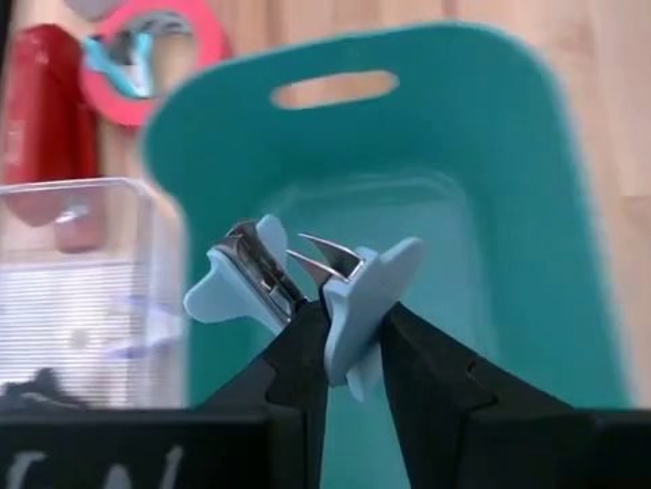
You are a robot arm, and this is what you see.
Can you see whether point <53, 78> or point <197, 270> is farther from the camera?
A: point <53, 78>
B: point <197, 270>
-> A
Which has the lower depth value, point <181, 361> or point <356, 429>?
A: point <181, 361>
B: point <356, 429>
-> A
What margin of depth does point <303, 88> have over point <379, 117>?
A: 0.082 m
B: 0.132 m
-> A
